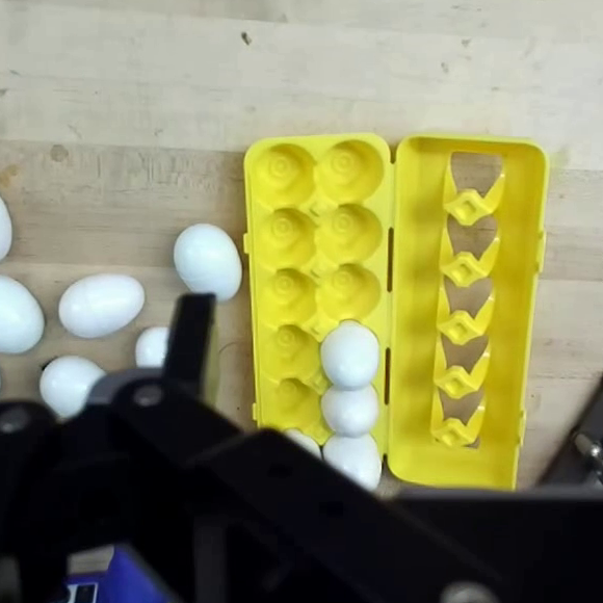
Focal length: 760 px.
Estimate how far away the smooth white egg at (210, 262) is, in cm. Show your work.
Physical size: about 4.7 cm
Opposite edges: (174, 262), (240, 262)
Apparent size = 240 - 174 = 66 px
Depth = focal length * physical size / apparent size = 760 * 4.7 / 66 = 54.1 cm
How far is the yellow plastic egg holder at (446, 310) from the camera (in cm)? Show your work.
Physical size: about 20.4 cm
Opposite edges: (252, 302), (532, 314)
Apparent size = sqrt((532 - 252)^2 + (314 - 302)^2) = 280 px
Depth = focal length * physical size / apparent size = 760 * 20.4 / 280 = 55.4 cm
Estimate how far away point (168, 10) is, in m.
0.51
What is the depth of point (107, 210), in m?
0.56
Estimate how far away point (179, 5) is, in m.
0.51
